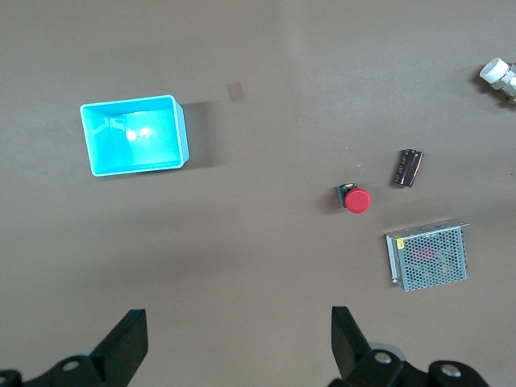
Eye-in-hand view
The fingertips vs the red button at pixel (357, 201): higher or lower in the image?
The fingertips are lower in the image.
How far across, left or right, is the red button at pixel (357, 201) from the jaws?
About 0.158 metres right, I think.
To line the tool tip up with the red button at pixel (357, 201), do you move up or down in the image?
Up, in the image.
